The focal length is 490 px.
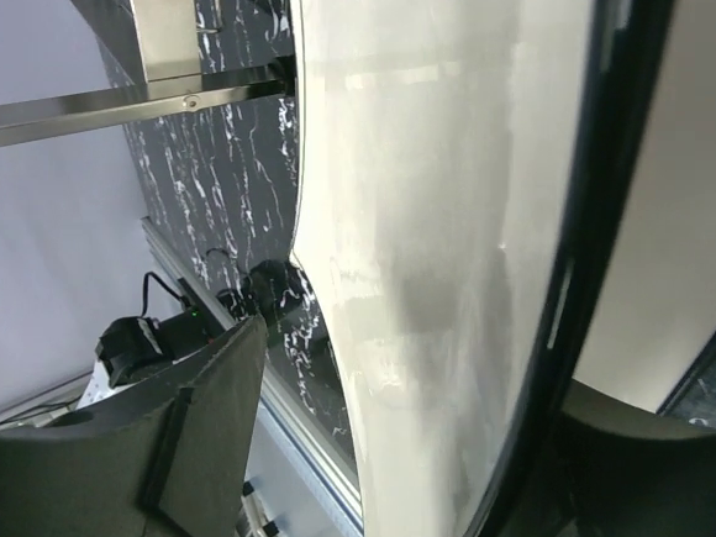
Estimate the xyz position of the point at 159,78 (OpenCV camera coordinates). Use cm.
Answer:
(-10.3, -9.9, 25.1)

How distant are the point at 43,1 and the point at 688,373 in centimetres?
87.3

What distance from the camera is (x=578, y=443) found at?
0.064 metres

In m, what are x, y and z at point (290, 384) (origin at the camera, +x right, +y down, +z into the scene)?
(-0.072, 0.123, 0.517)

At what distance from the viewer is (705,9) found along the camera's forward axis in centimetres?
11.5

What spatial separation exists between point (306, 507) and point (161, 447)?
66.8 centimetres

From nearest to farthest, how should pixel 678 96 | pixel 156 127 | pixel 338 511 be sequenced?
pixel 678 96
pixel 338 511
pixel 156 127

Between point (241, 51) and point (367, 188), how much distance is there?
0.535 feet

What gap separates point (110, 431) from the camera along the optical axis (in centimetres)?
6.4

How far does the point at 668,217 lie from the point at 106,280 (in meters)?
0.991

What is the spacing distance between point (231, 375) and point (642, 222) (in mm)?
128

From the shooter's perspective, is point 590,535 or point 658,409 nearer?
point 590,535

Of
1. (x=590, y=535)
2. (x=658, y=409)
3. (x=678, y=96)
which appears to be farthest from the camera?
(x=658, y=409)

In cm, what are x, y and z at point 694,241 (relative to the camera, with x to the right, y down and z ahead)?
(9.7, -0.8, 13.7)

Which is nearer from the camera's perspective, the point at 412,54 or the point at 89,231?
the point at 412,54

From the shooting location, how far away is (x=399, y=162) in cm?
21.3

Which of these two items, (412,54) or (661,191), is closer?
(661,191)

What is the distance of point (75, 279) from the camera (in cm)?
90.4

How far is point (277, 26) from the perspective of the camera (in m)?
0.278

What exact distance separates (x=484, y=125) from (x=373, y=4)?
7.2cm

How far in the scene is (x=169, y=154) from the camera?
0.578 meters

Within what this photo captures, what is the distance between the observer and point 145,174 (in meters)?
0.737

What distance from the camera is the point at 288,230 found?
37.3 cm
